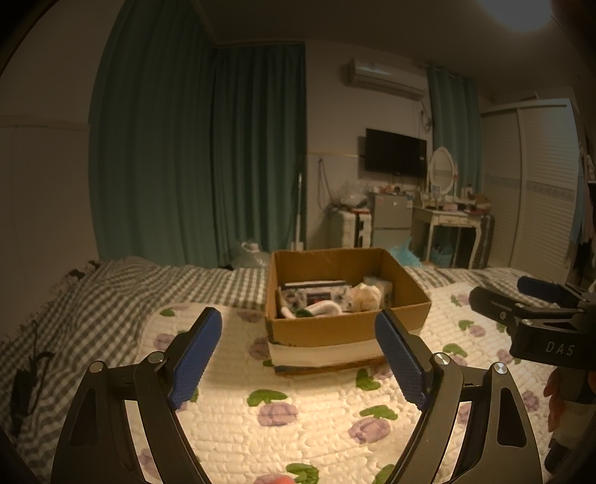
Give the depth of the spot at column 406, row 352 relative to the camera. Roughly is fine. Around 0.08 m.
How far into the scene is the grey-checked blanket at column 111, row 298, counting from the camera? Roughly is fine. Around 0.27 m.
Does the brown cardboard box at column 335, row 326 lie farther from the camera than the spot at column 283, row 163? No.
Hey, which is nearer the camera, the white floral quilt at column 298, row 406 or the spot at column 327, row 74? The white floral quilt at column 298, row 406.
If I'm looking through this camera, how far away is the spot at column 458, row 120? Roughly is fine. Around 1.63 m.
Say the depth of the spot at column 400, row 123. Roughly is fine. Around 1.70 m.
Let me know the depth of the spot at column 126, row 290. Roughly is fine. Around 0.33 m.
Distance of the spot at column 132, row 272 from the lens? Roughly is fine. Around 0.46 m.
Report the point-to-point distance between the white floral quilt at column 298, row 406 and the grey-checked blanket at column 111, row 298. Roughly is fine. Around 0.31 m.
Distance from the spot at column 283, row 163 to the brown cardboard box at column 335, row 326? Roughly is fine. Around 1.75 m.
